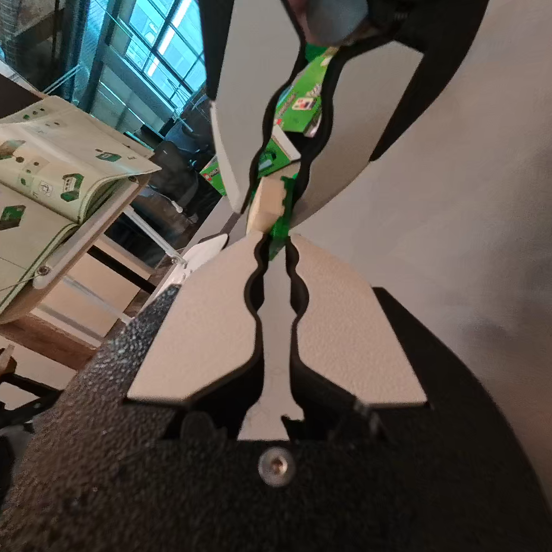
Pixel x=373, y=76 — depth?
~106 millimeters
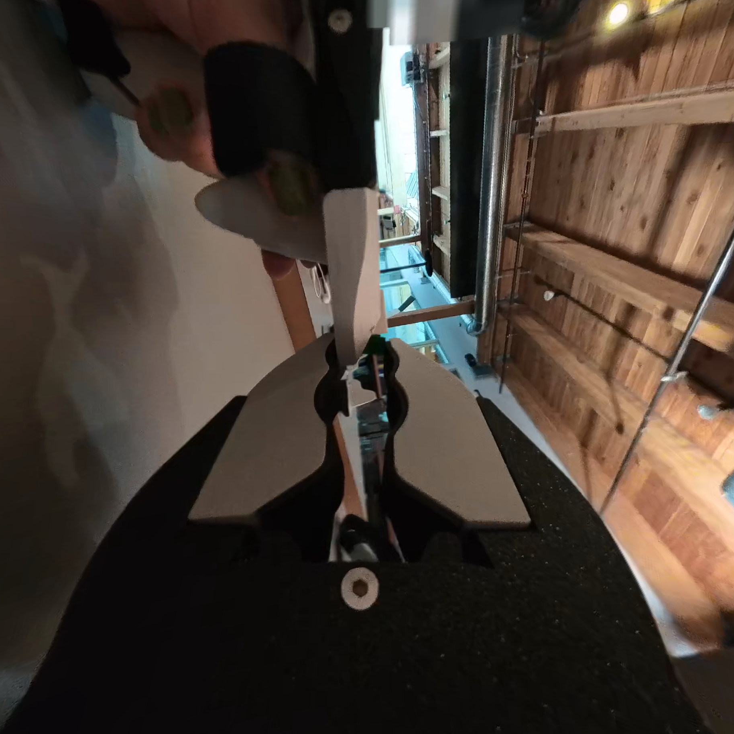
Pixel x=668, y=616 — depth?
~3010 millimeters
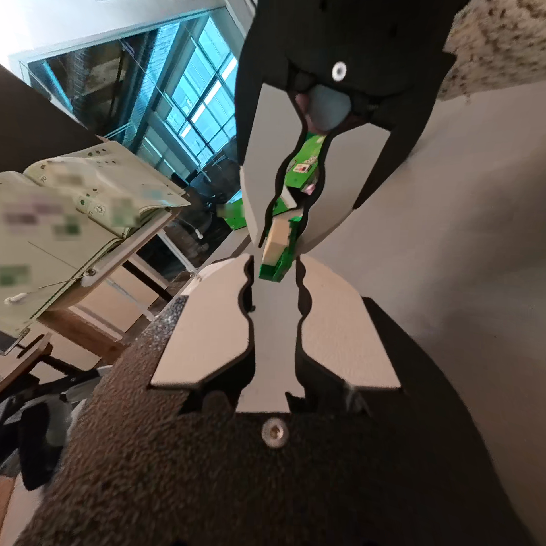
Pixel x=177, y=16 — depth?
~2804 millimeters
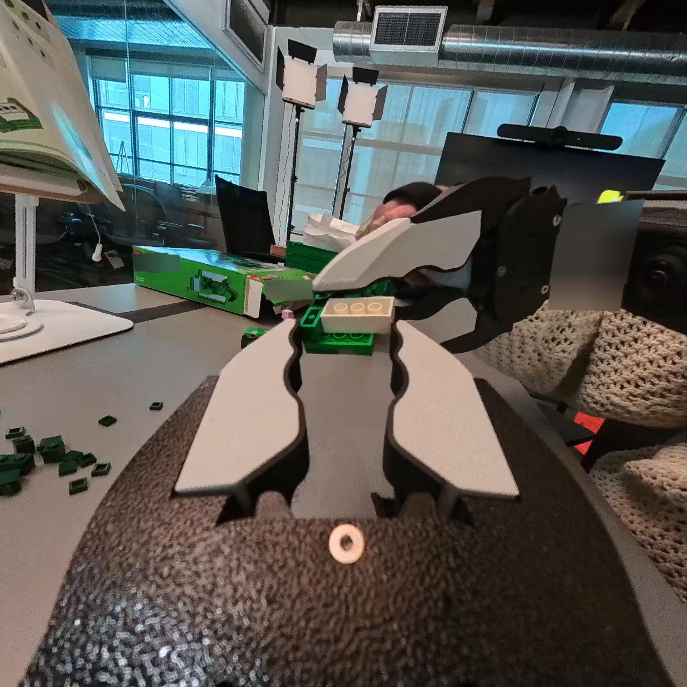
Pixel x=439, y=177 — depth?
~2675 millimeters
